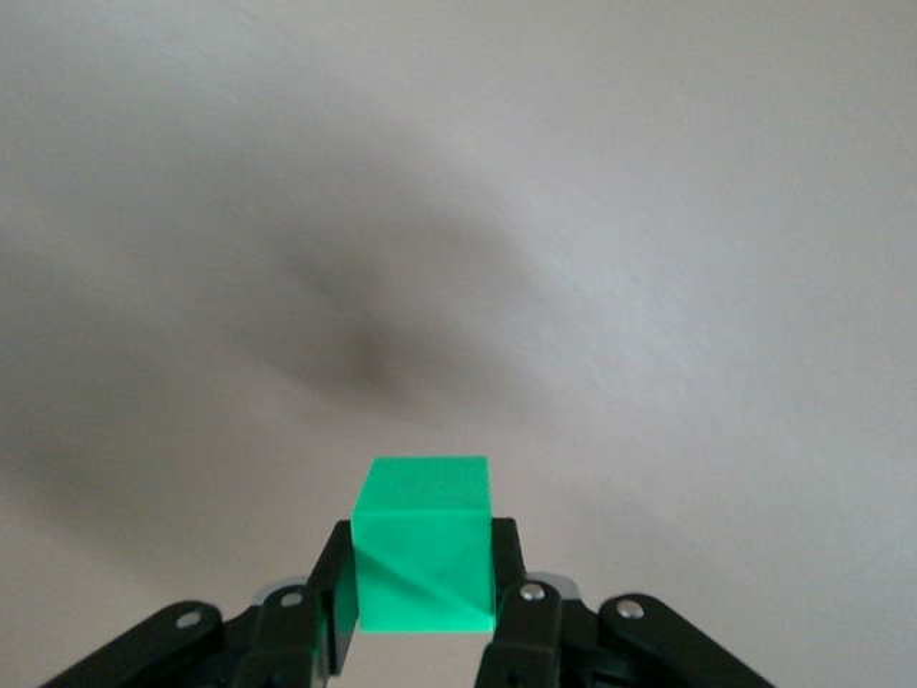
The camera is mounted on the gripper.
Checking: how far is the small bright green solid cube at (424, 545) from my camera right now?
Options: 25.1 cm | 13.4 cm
13.4 cm
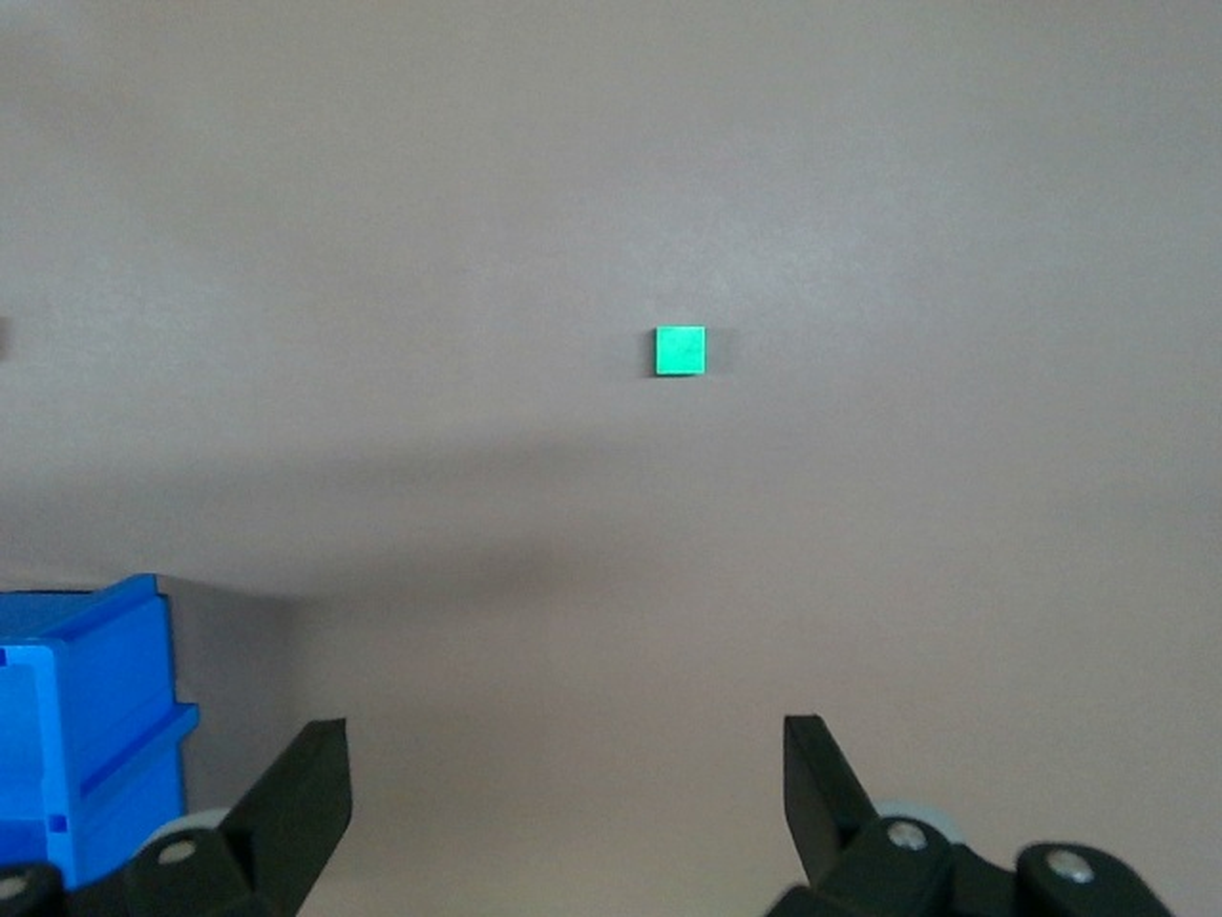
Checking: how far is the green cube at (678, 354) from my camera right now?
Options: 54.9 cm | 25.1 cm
54.9 cm
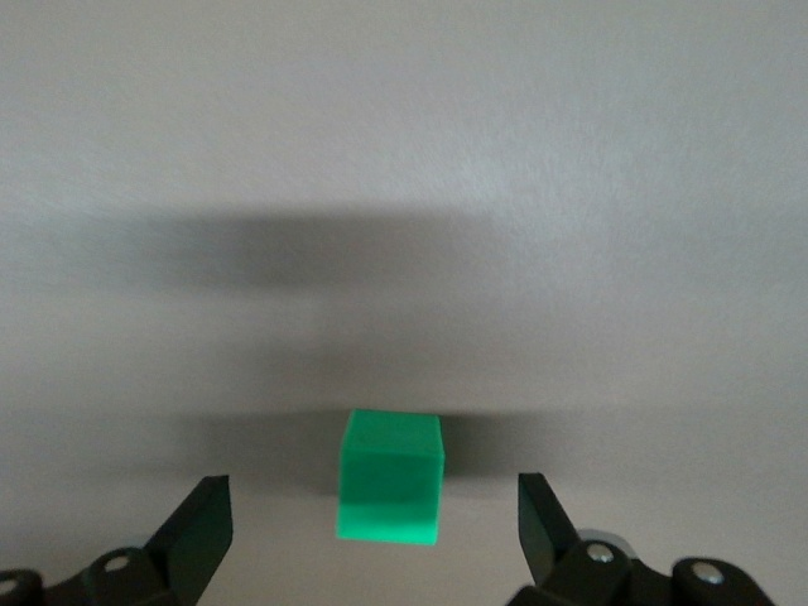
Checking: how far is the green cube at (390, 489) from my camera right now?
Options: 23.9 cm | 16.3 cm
16.3 cm
